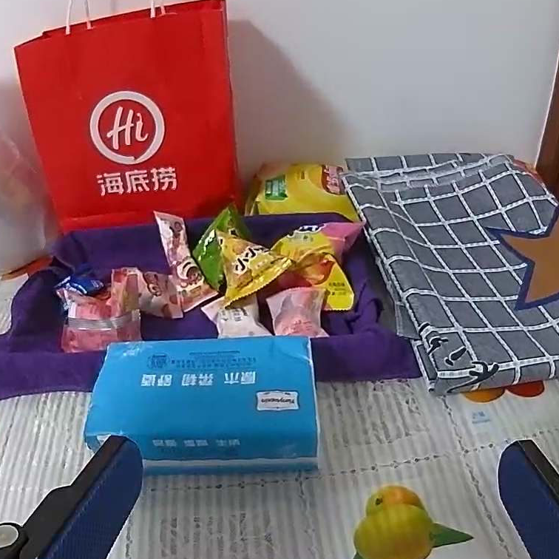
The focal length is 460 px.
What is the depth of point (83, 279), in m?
0.406
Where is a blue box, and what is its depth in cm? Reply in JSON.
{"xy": [199, 404], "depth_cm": 27.6}
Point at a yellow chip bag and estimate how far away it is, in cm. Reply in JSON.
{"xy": [248, 264], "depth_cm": 39.5}
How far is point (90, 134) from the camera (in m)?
0.413
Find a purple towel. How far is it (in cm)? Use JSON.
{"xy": [22, 361], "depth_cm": 32.6}
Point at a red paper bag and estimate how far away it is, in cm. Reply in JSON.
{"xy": [129, 103], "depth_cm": 39.8}
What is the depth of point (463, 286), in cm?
42.2
